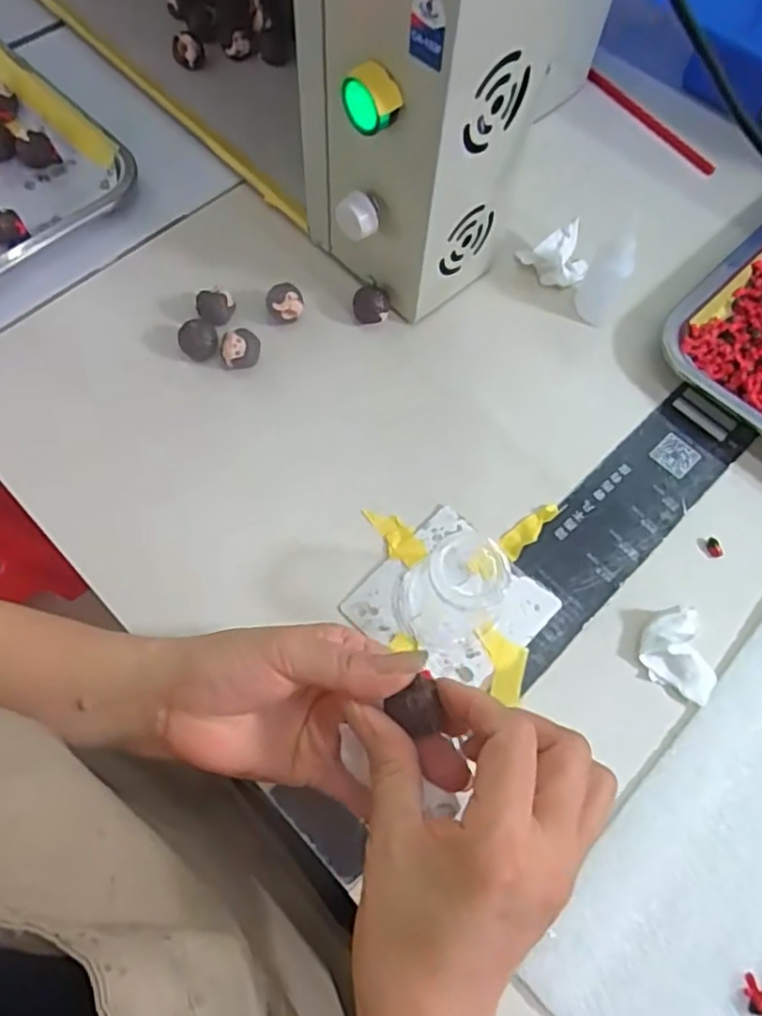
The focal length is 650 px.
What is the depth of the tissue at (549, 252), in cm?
46.3
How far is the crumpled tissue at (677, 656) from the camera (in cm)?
35.6
